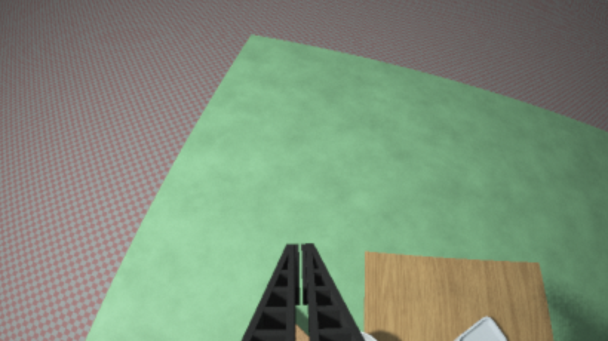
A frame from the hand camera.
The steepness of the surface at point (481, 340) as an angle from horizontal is 0°.
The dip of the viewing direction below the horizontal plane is 51°.
